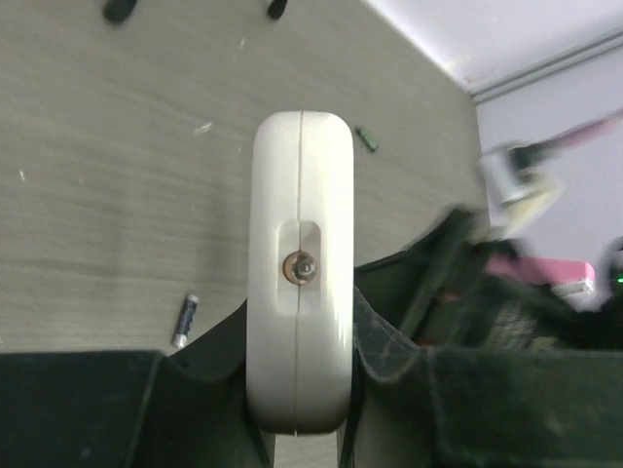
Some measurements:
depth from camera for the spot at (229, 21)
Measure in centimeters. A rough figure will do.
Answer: Approximately 44 centimeters.
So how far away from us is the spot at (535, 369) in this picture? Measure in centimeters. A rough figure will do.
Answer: Approximately 3 centimeters.
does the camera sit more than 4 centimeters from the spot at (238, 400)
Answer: Yes.
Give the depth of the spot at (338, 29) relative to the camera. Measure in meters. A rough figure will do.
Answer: Approximately 0.60 meters.
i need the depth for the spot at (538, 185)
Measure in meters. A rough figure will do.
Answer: Approximately 0.26 meters.
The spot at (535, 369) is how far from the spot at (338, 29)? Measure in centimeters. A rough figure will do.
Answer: Approximately 64 centimeters.
